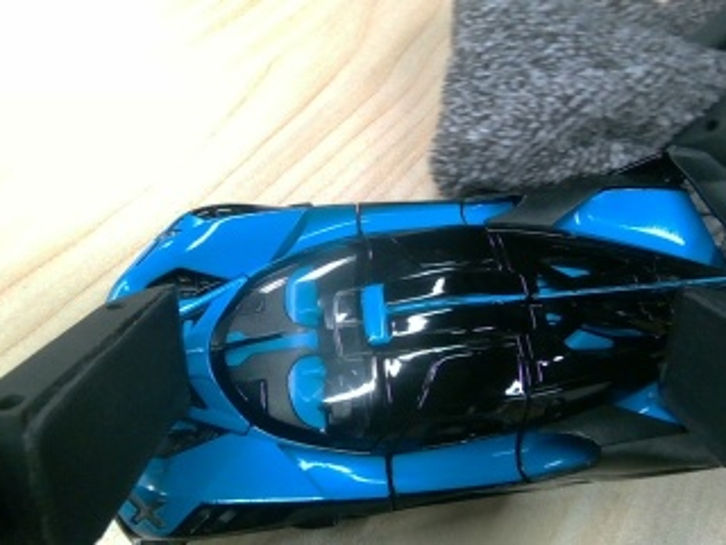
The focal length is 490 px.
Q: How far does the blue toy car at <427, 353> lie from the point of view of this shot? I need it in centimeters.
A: 8.4 cm
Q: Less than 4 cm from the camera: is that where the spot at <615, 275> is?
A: no
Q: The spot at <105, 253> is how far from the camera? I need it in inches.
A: 5.1 in
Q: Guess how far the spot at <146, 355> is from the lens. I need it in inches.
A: 2.8 in
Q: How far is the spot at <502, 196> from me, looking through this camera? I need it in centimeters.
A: 11.5 cm
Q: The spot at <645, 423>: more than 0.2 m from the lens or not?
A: no
